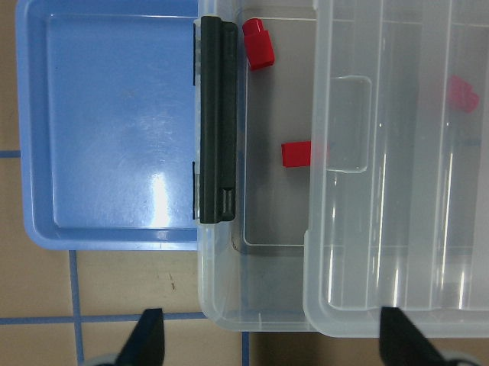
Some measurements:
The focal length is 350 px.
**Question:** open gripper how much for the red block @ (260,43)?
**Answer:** I'd estimate 34 millimetres.

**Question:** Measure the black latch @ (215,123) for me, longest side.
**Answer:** I'd say 177 millimetres.

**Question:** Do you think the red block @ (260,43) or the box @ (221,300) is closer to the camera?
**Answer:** The box is closest.

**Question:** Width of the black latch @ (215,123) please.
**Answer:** 32 millimetres or so.

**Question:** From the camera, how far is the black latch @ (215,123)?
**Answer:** It's roughly 309 millimetres from the lens.

